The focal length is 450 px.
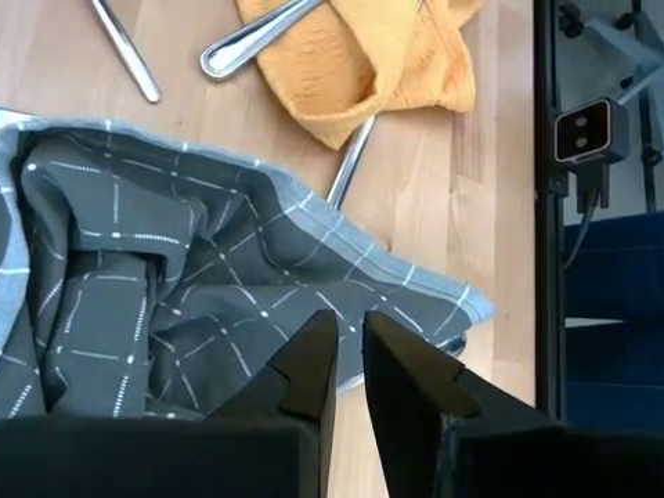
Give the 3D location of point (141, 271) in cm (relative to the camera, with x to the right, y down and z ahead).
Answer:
(-8.4, 1.0, 19.0)

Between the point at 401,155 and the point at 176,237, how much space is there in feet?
0.616

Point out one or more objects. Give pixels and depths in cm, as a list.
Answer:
- grey plaid towel (166, 305): 20.8 cm

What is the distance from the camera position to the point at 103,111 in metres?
0.235

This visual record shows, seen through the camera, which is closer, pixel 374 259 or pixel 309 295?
pixel 309 295

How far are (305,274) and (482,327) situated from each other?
15.5cm

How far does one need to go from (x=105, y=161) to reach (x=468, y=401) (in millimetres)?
184

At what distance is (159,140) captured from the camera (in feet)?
0.636

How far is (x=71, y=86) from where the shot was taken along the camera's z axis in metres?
0.229

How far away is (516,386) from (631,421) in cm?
24.7

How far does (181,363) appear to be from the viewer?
0.222 m

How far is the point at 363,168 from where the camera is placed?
30.9 cm

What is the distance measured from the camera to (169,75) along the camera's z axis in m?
0.256

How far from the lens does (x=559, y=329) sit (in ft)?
1.217

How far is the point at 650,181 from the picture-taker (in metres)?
1.956

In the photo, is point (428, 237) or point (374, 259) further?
point (428, 237)

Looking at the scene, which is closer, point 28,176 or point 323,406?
point 323,406

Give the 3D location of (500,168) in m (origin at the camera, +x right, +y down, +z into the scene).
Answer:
(0.135, -0.066, 0.375)
